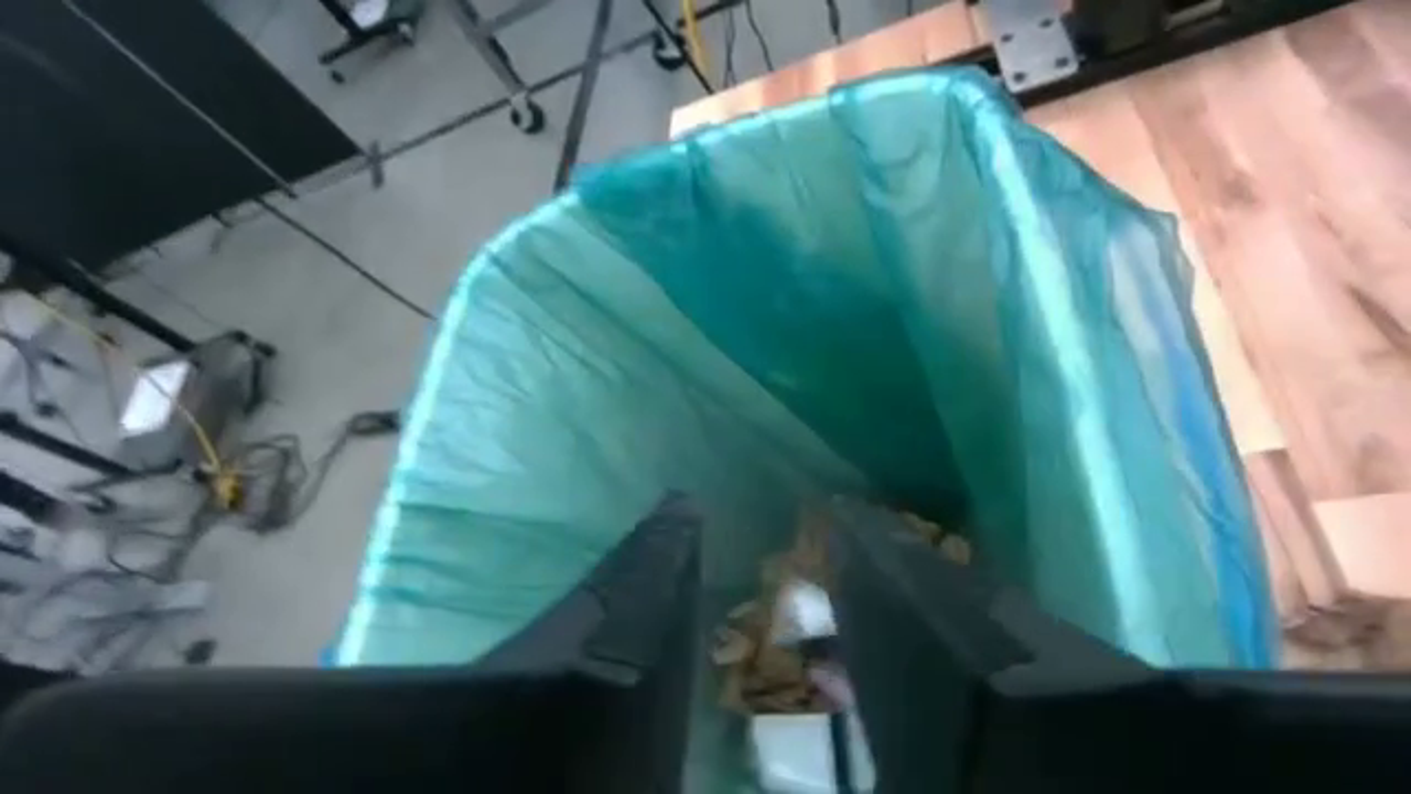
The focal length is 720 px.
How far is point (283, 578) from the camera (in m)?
1.851
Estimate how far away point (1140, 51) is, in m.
0.524
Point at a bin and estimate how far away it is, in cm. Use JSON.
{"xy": [845, 301], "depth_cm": 25.2}
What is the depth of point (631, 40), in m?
2.547
